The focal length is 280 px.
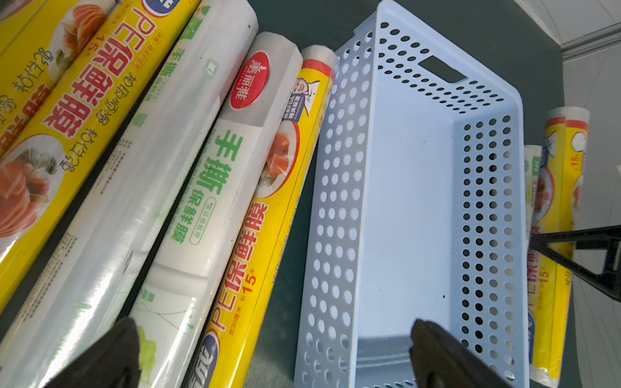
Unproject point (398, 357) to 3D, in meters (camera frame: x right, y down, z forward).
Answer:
(0.097, 0.175, 0.352)

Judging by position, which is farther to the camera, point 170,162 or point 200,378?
point 200,378

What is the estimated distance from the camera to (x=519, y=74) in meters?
0.589

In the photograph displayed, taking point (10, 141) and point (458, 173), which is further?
point (458, 173)

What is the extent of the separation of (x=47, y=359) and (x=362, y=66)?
0.942 feet

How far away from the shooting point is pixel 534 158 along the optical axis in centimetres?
47.0

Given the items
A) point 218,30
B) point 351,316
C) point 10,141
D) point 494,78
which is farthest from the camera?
point 494,78

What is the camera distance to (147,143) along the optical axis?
0.167 m

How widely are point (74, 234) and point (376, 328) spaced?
0.300 metres

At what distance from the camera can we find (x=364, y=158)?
0.776 feet

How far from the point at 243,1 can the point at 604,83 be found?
818mm

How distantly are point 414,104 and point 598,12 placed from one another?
568 millimetres

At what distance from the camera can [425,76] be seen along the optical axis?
34.0cm

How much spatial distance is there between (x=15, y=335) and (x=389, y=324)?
1.071 ft

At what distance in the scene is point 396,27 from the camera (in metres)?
0.263

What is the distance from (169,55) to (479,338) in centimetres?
44.7

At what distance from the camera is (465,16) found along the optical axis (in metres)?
0.486

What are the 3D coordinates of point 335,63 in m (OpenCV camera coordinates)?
(0.022, -0.116, 0.268)

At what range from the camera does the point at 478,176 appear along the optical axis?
0.404 meters

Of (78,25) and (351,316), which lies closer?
(78,25)

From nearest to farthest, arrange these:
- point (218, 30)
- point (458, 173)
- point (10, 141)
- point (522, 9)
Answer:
1. point (10, 141)
2. point (218, 30)
3. point (458, 173)
4. point (522, 9)

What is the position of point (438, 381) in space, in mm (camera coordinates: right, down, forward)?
(37, 52, 93)

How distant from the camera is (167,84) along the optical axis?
0.175 m
